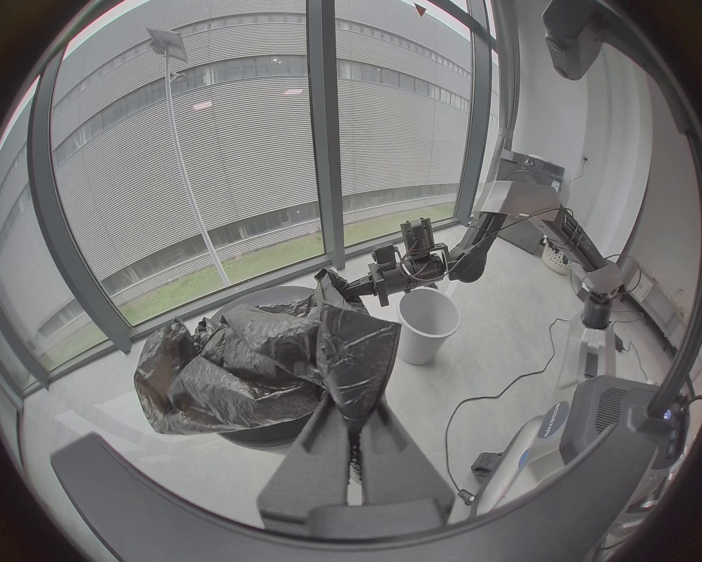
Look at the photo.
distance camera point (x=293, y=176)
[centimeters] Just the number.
86.0
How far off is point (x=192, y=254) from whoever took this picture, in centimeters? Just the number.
77.6
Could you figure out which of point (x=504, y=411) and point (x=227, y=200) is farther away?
point (x=227, y=200)
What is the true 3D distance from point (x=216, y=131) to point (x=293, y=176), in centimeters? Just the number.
42.0
